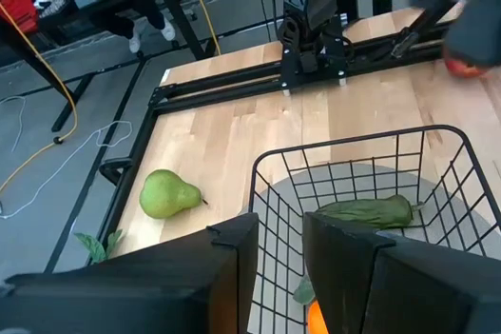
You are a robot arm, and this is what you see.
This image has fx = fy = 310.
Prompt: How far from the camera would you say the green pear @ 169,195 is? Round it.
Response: approx. 51 centimeters

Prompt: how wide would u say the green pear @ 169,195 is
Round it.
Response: approx. 8 centimeters

